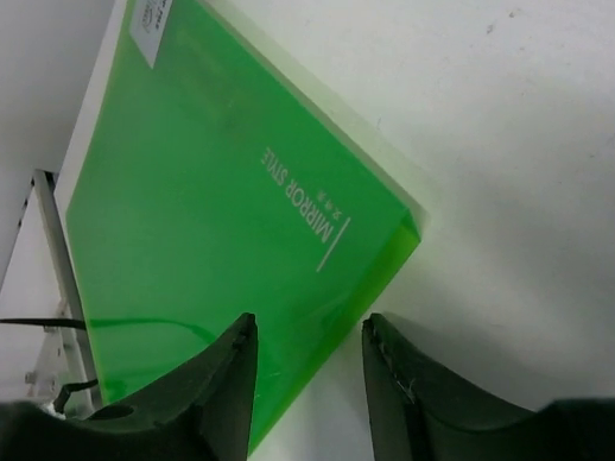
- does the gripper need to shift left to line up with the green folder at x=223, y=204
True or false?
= true
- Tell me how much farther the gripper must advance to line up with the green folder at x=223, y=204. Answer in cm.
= 7.8
